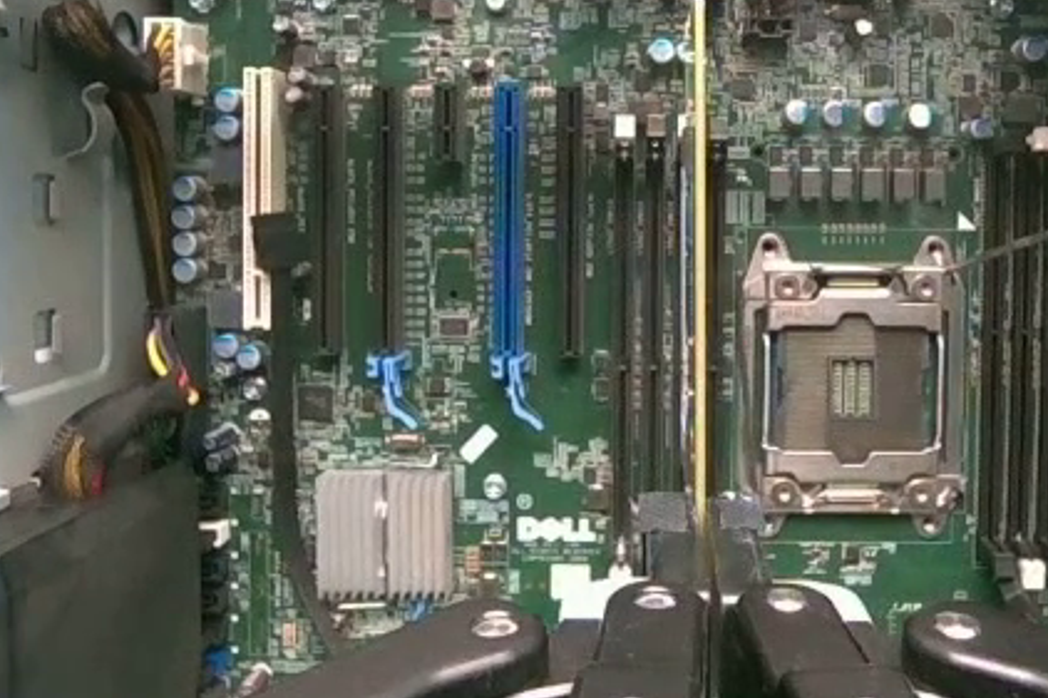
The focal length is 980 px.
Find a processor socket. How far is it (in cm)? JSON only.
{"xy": [850, 346], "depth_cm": 33.0}
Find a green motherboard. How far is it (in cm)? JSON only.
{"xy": [922, 103], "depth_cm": 33.1}
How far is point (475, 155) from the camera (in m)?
0.332
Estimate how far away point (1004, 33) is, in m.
0.332
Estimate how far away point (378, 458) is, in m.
0.334
